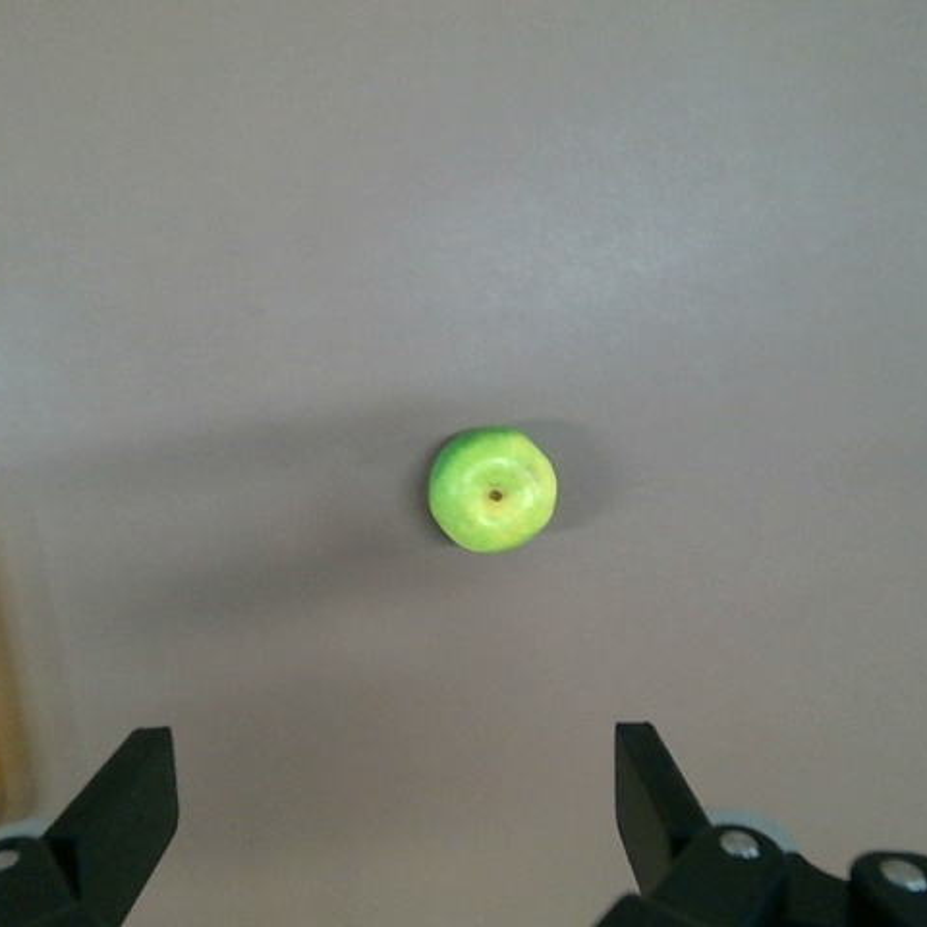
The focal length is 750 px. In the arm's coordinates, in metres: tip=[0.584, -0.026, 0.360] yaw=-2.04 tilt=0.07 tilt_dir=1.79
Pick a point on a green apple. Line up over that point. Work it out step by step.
Green apple: at (493, 481)
Where the gripper would land: (449, 483)
Gap right in the picture ~ 0.027 m
Gap up in the picture ~ 0.002 m
Picture right, in the arm's axes = (cos(yaw), sin(yaw)) = (cos(-2.04), sin(-2.04)) = (-0.452, -0.892)
Picture up, in the arm's axes = (-sin(yaw), cos(yaw)) = (0.892, -0.452)
Move = gap right * picture right + gap up * picture up = 0.027 * (-0.452, -0.892) + 0.002 * (0.892, -0.452) = (-0.010, -0.025) m
New position = tip + move = (0.584, -0.026) + (-0.010, -0.025) = (0.574, -0.051) m
Distance to move = sqrt((-0.010)**2 + (-0.025)**2) = 0.027 m
Already lined up (within 0.02 m)? 0.027 >= 0.02, so no
